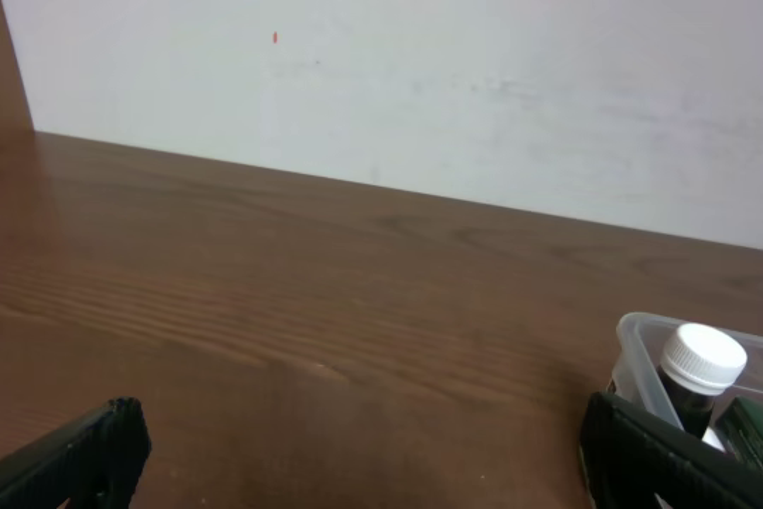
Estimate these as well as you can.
### Quick one: gripper-relative move to the small green Zam-Buk box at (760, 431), all three components? Report lengths in cm. Use signs: + is right and down and forward.
(21.2, 11.4, 10.2)

### How much farther forward along the gripper's axis is the bottle than the fingertips? Report lengths in cm.
9.5

### Is the bottle leftward or rightward of the gripper?
right

